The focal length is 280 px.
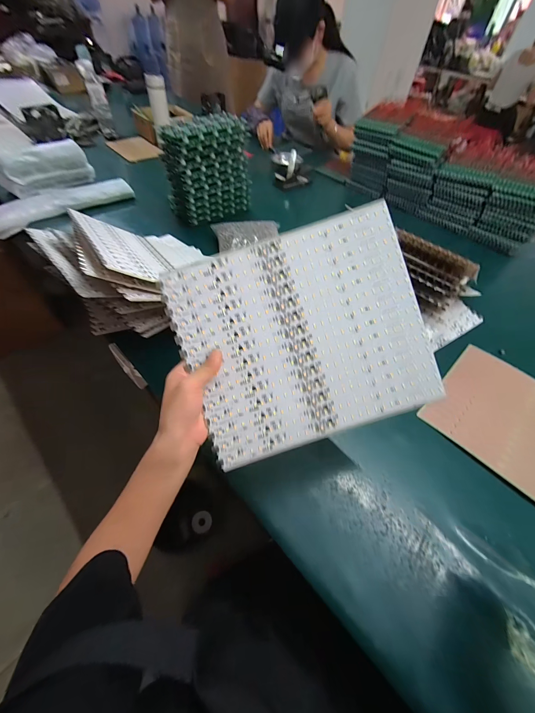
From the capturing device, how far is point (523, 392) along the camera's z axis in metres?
0.52

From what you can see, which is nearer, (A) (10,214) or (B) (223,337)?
(B) (223,337)

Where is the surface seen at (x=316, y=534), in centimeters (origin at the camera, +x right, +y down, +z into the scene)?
(6.8, 24.7, 38.3)

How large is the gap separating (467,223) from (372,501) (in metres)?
1.02

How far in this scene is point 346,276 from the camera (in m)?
0.33

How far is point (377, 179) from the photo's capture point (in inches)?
41.66

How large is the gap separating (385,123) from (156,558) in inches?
60.11

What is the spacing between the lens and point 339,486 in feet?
1.39

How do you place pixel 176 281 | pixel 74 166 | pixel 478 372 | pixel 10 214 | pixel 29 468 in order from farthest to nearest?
pixel 29 468, pixel 74 166, pixel 10 214, pixel 478 372, pixel 176 281

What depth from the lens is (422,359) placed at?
1.088ft

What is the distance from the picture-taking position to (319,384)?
0.34 m

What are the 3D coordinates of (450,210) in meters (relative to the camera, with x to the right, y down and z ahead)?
(0.641, -0.511, 0.967)

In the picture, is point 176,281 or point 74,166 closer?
point 176,281

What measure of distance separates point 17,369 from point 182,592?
4.649ft

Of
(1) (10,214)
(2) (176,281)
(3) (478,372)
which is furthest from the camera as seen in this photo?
(1) (10,214)

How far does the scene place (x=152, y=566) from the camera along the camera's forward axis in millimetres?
699

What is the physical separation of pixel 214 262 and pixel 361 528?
0.41 metres

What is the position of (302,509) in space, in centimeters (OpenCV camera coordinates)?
(5.1, 22.1, 39.9)

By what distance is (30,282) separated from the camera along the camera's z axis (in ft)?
4.27

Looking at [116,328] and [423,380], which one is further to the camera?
[116,328]

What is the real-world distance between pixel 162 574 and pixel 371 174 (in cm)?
147.5

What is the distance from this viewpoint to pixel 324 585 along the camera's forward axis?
13.76 inches

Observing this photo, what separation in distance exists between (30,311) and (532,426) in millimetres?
1898
